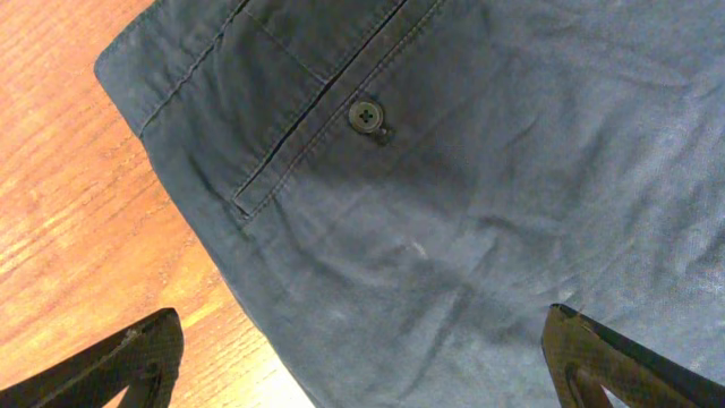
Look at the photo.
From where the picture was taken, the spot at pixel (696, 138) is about 14.6 cm away.
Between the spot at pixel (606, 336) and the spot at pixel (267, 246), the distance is 13.7 cm.
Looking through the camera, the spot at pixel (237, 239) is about 17.6 cm away.
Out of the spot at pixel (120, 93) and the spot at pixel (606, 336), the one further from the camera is the spot at pixel (120, 93).
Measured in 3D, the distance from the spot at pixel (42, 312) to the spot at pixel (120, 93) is 12.5 cm.
